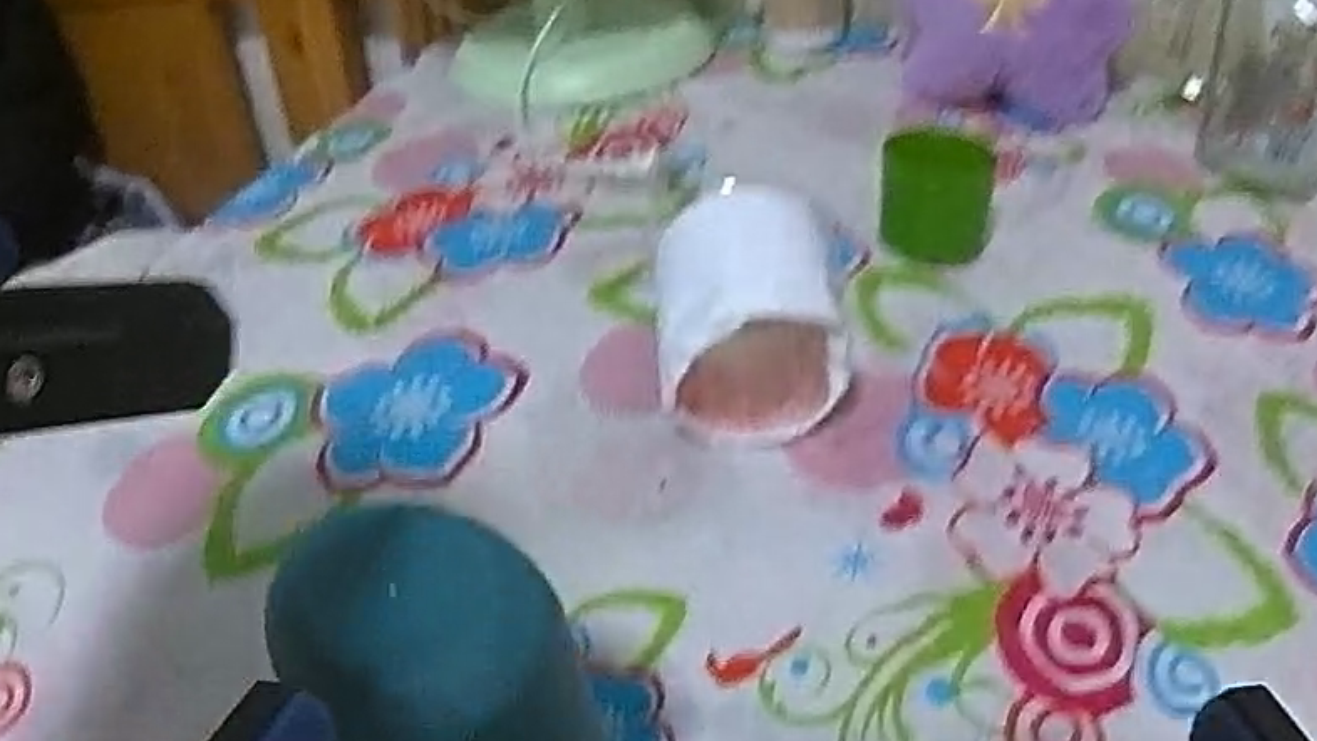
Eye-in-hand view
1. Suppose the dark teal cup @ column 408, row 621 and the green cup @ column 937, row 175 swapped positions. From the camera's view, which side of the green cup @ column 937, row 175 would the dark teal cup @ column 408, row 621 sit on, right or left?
right
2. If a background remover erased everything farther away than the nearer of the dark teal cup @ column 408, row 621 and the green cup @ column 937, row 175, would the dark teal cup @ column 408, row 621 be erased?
no
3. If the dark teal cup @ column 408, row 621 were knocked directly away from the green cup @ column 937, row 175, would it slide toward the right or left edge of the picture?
left
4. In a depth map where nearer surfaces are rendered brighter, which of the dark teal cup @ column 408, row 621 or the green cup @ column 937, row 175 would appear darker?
the green cup
